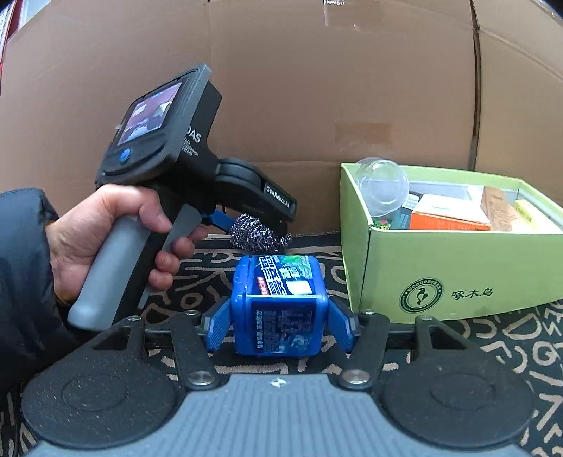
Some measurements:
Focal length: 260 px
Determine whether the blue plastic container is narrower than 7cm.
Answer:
yes
